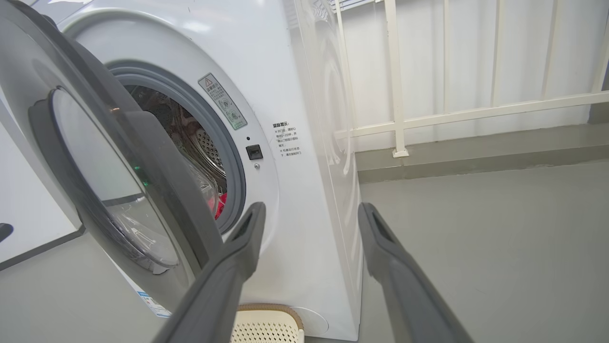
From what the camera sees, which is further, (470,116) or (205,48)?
(470,116)

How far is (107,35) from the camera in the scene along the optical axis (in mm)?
323

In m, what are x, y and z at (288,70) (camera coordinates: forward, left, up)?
(0.273, 0.018, 0.142)

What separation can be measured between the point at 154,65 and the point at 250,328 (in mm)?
550

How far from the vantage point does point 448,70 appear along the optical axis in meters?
1.092

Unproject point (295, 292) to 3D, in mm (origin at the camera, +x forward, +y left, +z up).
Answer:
(472, 17, -207)

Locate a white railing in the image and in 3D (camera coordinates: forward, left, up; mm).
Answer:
(394, 95), at (1124, -443, 461)

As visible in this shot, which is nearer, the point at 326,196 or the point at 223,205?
the point at 326,196

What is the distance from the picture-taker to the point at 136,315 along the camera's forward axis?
0.763 metres

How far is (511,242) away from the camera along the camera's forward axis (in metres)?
0.674

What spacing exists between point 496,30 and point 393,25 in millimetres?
419

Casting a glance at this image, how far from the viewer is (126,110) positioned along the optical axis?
0.610ft

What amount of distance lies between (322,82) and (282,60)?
0.425ft

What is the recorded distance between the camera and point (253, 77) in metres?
0.287

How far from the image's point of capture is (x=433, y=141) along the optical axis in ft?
4.236

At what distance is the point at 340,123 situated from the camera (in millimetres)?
532

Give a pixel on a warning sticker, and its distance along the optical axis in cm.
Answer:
(222,101), 33.2 cm

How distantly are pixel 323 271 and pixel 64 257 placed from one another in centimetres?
164.0

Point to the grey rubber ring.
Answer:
[234,157]

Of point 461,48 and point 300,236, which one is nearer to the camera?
point 300,236
